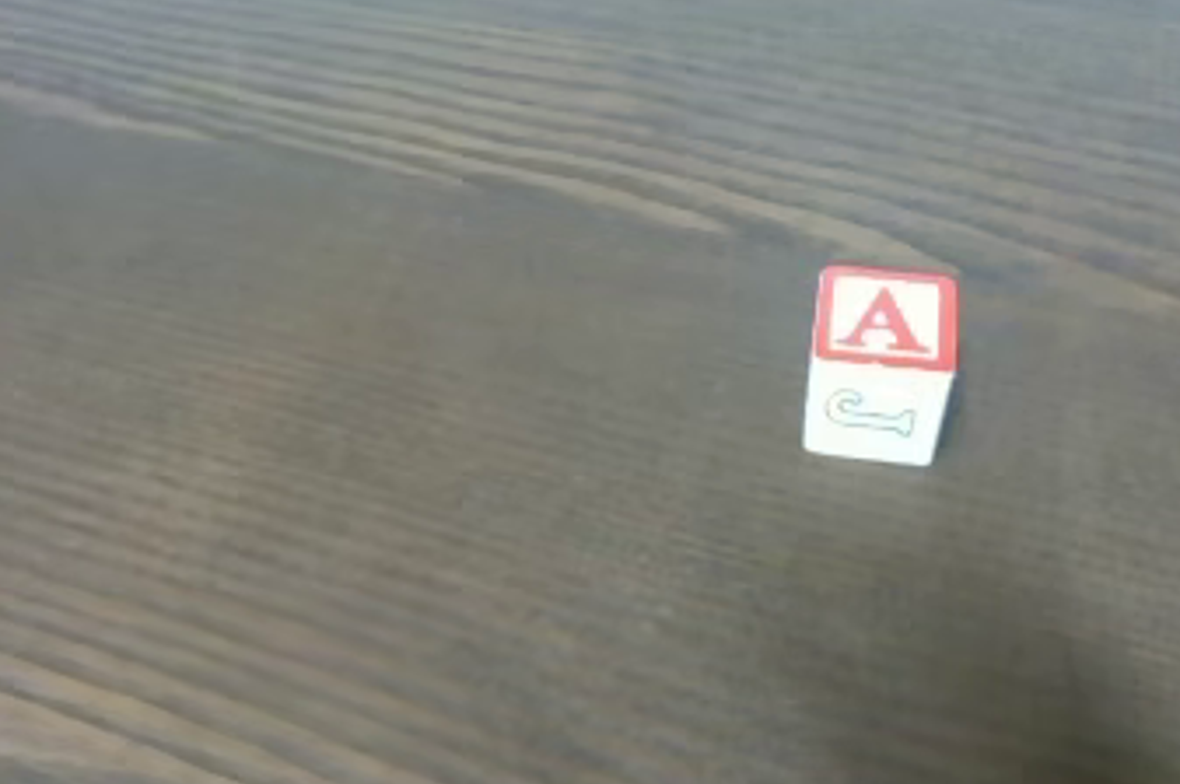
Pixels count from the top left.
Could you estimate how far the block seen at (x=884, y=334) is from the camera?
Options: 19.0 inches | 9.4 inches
9.4 inches
